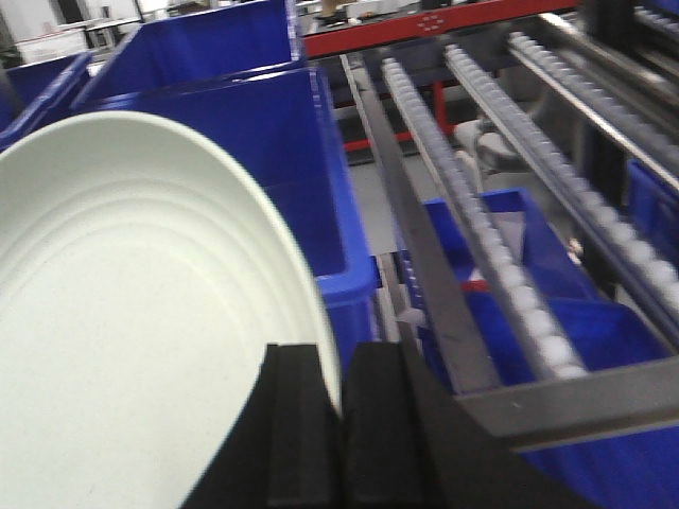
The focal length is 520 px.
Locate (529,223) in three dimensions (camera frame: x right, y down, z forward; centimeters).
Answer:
(47.0, -3.5, 129.2)

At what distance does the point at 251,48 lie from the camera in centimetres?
117.5

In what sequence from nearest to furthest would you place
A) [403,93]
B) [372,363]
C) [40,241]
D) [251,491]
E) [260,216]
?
[251,491] → [372,363] → [260,216] → [40,241] → [403,93]

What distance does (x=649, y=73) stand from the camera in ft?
2.76

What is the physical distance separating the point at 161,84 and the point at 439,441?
1.19 metres

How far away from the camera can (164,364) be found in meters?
0.17

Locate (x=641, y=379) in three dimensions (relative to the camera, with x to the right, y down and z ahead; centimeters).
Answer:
(24.6, 11.5, 43.0)

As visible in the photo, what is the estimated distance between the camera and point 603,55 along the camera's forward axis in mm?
932

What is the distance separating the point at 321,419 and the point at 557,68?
1.07 metres

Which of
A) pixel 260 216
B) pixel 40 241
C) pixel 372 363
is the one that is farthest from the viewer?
pixel 40 241

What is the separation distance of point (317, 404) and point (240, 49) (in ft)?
3.89

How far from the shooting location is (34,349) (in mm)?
197

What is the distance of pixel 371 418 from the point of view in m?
0.09

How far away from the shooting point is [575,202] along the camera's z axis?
716 mm

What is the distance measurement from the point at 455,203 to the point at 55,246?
59.7 centimetres

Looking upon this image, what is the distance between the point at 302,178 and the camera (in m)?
0.82

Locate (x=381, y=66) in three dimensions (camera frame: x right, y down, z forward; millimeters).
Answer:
(98, -393, 1205)

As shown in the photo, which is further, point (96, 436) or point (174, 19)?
point (174, 19)

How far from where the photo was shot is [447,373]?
0.48 metres

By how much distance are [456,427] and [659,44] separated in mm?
1073

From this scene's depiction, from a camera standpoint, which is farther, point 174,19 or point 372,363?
point 174,19

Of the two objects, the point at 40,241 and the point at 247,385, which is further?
the point at 40,241

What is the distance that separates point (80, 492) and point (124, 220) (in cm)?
9.6
